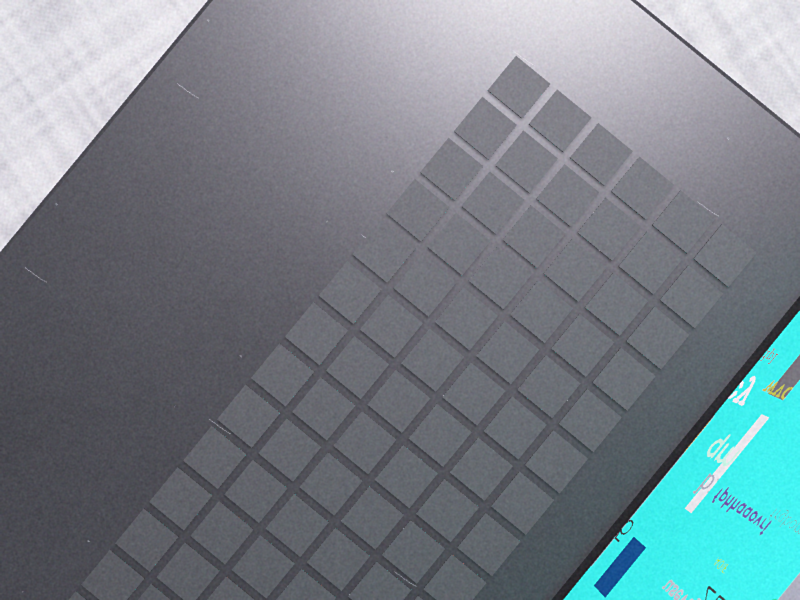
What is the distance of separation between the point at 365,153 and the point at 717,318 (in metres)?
0.139

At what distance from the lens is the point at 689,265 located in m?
0.478

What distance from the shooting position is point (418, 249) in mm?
478

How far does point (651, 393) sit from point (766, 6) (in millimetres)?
149

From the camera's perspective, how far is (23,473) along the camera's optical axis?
477mm

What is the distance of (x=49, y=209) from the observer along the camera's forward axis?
1.568 feet

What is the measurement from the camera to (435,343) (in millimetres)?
476

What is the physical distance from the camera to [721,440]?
452mm

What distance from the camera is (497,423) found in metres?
0.476

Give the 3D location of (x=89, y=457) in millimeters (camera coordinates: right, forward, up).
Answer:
(-111, 477, -56)

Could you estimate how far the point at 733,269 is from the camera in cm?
47.7

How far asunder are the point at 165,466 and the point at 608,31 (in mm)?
222

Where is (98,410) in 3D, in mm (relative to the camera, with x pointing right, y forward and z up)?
(-108, 477, -39)

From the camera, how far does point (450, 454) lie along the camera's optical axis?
0.476m

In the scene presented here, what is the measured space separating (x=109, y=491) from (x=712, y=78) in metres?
0.261

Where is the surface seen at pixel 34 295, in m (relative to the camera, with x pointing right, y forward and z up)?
(-0.131, 0.478, 0.002)

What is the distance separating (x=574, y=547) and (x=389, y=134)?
0.530 ft

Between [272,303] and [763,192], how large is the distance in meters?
0.180
